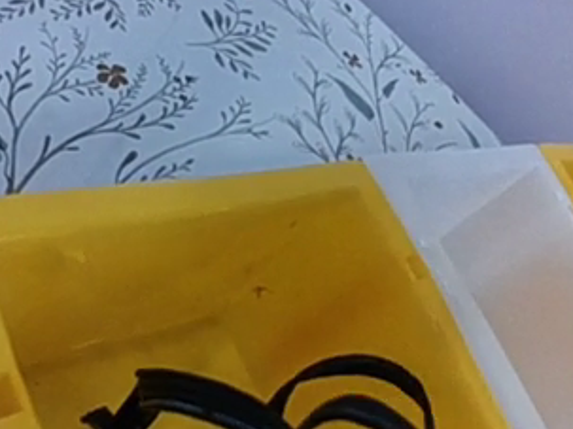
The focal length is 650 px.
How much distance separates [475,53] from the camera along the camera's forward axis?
1.535 feet

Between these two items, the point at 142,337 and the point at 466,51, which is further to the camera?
the point at 466,51

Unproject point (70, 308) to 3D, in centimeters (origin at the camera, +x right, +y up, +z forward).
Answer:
(-5.0, -2.2, 14.4)

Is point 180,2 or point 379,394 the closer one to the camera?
point 379,394

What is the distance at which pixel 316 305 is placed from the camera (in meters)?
0.186

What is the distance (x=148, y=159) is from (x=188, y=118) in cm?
3.4

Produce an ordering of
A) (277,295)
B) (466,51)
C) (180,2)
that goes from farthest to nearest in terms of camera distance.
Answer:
1. (466,51)
2. (180,2)
3. (277,295)

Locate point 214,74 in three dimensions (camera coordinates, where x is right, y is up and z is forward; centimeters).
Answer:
(-3.3, 6.4, 29.1)

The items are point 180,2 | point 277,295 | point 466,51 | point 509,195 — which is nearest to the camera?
point 277,295

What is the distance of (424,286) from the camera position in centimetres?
16.3

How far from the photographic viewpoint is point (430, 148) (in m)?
0.370

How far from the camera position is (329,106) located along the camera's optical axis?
0.331 meters

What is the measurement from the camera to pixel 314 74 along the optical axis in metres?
0.341

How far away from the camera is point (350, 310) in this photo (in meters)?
0.177

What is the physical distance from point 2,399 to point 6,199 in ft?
0.118

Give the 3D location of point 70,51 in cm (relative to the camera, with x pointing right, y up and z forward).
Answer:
(-8.7, 6.6, 24.6)

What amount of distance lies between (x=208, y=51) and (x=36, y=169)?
0.389ft

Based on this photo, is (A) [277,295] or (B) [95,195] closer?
(B) [95,195]

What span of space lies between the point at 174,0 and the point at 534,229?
0.200 meters

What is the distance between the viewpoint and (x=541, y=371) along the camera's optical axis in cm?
26.0

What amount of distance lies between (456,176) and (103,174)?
4.83 inches

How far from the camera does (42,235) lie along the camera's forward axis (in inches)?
4.23

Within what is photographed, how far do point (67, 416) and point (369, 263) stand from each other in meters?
0.094
